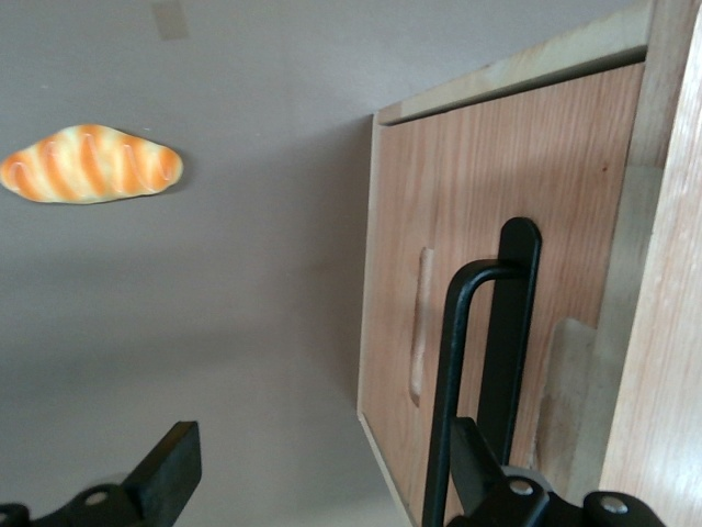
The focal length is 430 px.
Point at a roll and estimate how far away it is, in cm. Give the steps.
Location: (90, 163)
Opposite edges: (92, 124), (92, 203)
Size in the image = 203 - 124 = 79 px
Physical size ≈ 6.4 cm
Distance = focal length × physical size / size in the image = 430 × 6.4 / 79 = 34.8 cm
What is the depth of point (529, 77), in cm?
18.6
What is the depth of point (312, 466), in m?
0.499
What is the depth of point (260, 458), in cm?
48.0
